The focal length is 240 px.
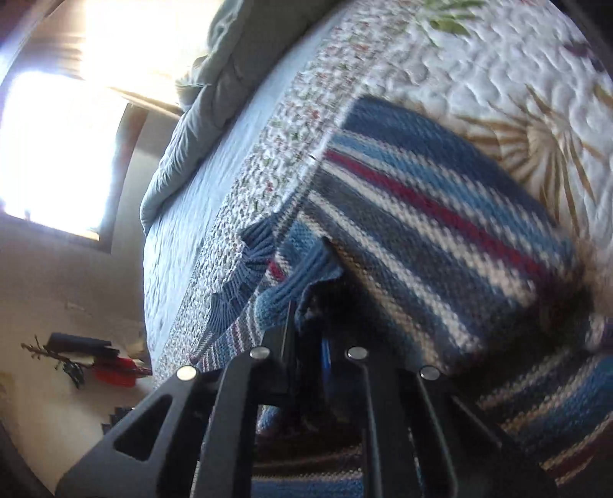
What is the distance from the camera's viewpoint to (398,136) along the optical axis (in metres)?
0.12

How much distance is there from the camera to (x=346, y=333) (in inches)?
3.67

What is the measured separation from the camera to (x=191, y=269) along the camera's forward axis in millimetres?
504

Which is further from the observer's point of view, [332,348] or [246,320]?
[246,320]

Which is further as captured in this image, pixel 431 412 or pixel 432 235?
pixel 432 235

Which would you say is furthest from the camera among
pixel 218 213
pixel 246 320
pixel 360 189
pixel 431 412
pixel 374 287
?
pixel 218 213

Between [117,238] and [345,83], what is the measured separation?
7.116ft

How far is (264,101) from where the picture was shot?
35.5 centimetres

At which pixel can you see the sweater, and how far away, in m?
(440,237), 0.087 m

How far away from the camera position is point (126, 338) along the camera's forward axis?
1.84m

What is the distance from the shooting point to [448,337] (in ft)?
0.25

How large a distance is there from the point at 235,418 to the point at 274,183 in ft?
0.80

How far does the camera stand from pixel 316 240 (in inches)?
6.26

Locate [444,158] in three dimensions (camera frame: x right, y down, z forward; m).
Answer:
(0.064, -0.044, 0.091)

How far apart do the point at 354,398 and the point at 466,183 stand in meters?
0.10

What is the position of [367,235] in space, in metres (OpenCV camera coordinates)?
(0.032, -0.009, 0.125)

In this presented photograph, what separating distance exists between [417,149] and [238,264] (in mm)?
243

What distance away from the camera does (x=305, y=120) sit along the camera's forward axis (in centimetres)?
23.2
